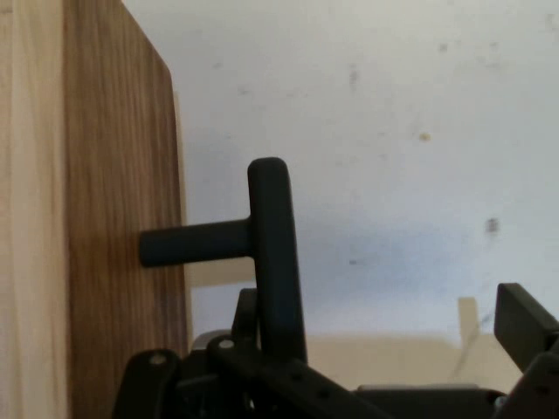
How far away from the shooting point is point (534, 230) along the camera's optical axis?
0.239 metres

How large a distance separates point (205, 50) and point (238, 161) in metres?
0.066

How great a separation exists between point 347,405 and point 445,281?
6.17 inches

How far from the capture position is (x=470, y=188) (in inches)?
9.73

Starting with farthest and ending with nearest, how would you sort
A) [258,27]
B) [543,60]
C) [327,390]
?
[258,27]
[543,60]
[327,390]

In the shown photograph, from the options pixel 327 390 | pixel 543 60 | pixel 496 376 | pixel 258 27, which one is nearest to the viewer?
pixel 327 390

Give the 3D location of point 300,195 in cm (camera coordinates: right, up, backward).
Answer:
(1.0, 0.6, -25.9)

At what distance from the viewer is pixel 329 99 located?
267 millimetres

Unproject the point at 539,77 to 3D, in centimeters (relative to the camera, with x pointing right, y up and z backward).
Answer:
(12.3, 6.3, -25.3)

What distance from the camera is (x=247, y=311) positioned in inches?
6.37

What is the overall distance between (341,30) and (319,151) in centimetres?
6.6

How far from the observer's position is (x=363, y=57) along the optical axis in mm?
269

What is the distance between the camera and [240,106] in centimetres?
27.4

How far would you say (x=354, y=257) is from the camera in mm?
248

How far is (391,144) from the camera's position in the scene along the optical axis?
25.7cm

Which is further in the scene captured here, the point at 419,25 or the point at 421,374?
the point at 419,25

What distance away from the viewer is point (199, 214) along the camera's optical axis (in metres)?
0.264

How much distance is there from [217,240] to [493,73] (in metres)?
0.166

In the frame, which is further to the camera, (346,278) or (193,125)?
(193,125)

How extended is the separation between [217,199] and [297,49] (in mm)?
89

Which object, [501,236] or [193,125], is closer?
[501,236]

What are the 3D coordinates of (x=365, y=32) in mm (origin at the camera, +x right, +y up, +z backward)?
(44, 90, -272)

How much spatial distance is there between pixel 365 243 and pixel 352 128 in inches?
2.27
